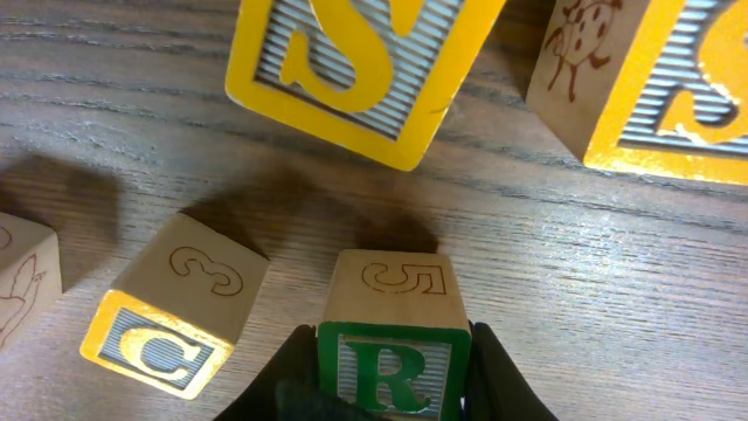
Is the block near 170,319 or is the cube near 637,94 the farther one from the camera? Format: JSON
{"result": "block"}
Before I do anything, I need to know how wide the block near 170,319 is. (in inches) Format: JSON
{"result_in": 1.2}
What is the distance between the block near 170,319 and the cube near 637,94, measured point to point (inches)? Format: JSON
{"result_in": 3.8}
